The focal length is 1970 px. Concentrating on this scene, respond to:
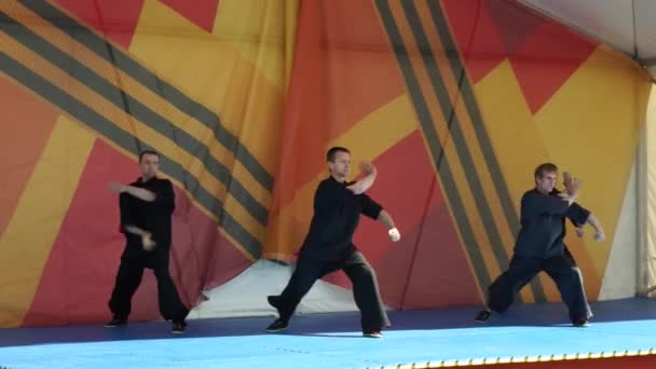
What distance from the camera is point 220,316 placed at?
17.5m

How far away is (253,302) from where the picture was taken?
17779 mm

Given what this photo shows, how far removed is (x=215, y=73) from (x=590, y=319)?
3962 mm

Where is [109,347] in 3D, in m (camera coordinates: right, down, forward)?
(-1.49, 1.12, 13.48)

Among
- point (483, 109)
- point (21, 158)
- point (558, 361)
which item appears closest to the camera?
point (558, 361)

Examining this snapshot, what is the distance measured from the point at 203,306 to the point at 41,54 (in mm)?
2711

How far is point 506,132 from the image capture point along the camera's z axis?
19.5 metres

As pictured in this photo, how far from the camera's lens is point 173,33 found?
1719 cm

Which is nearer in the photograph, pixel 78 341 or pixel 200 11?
pixel 78 341

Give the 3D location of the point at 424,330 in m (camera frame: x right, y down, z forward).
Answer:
(0.78, 1.18, 15.87)

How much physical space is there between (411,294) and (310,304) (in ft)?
3.77

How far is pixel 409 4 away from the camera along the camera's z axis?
1896cm

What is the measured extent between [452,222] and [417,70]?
1.52 m

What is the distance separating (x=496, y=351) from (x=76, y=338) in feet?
10.7

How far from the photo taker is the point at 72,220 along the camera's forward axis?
16501 millimetres

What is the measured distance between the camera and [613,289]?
810 inches

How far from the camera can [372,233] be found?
61.1 feet

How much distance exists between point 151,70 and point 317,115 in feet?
5.93

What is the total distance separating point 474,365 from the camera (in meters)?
11.9

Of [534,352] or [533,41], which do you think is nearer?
[534,352]

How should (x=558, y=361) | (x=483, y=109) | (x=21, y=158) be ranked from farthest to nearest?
(x=483, y=109), (x=21, y=158), (x=558, y=361)

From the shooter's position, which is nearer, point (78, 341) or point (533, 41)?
point (78, 341)

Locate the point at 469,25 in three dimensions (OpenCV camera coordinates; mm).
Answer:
(1382, -1550, 19236)
